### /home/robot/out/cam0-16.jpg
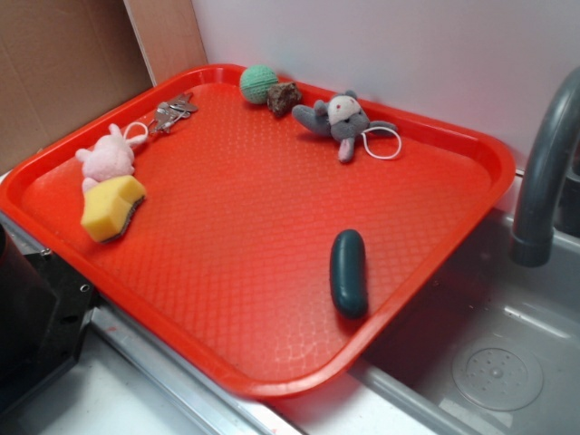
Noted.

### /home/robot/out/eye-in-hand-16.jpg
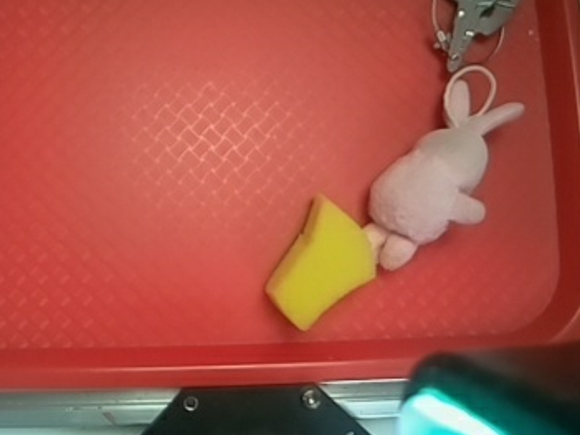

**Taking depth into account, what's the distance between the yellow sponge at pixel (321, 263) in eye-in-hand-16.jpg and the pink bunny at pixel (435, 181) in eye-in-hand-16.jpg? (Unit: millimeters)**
Approx. 66 mm.

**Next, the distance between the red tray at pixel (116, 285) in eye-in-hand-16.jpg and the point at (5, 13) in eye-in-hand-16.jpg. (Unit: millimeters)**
Approx. 160 mm.

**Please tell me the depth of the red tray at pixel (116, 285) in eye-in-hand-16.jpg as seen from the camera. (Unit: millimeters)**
Approx. 273 mm.

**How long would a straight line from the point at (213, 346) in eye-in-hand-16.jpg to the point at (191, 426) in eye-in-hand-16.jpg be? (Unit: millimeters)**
Approx. 41 mm.

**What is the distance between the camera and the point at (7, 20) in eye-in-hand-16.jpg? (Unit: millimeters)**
Approx. 278 mm.

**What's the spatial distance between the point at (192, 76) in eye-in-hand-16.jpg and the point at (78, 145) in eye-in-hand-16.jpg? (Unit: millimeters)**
Approx. 71 mm.

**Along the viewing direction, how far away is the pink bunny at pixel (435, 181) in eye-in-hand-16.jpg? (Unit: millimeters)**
Approx. 268 mm.

